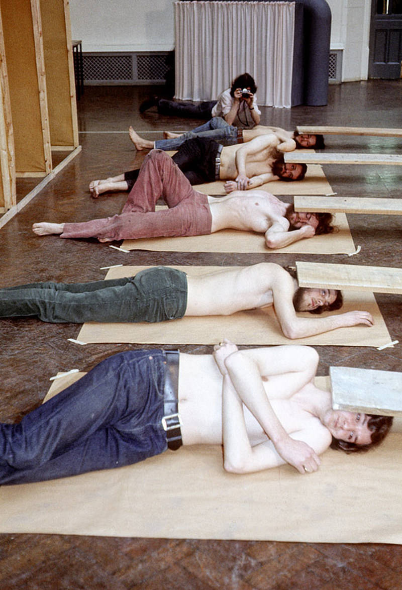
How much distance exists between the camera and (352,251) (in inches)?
177

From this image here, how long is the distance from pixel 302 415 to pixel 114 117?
7917 mm

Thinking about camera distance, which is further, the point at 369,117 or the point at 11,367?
the point at 369,117

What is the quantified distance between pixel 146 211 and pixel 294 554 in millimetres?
3086

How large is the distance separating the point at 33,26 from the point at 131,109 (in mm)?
4433

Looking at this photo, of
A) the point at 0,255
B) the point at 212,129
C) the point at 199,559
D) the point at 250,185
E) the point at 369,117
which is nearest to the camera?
the point at 199,559

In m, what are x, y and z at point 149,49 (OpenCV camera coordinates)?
(-0.99, -4.72, 12.45)

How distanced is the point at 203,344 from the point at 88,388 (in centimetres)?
107

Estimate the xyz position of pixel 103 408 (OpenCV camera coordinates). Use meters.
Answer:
(-0.34, 0.39, 2.22)

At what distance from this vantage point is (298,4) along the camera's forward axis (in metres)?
9.44

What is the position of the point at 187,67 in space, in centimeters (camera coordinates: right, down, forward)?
(-23, -374, 1065)

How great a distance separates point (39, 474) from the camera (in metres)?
2.22

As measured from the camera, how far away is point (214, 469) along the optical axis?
7.73 ft

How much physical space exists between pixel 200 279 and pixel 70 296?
0.67 m

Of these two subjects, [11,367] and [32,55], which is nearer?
[11,367]

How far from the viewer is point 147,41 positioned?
12.4m

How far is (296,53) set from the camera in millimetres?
9664

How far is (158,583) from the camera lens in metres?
1.91

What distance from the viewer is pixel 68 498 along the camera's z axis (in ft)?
7.27

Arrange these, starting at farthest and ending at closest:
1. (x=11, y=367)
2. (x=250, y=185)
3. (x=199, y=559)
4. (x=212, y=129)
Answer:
(x=212, y=129)
(x=250, y=185)
(x=11, y=367)
(x=199, y=559)

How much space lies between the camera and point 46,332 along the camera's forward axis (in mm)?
3338

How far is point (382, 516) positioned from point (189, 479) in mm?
669

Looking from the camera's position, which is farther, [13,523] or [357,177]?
[357,177]
